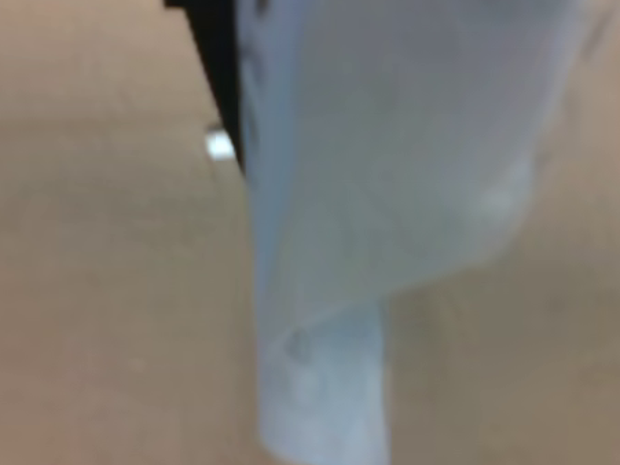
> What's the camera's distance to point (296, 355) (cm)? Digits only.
10.8
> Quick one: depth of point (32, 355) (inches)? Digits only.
5.4
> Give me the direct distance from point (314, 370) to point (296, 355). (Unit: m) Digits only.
0.003
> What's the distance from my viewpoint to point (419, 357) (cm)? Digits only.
14.5
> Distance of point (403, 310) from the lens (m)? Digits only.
0.126
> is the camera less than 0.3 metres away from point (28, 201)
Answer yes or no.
Yes
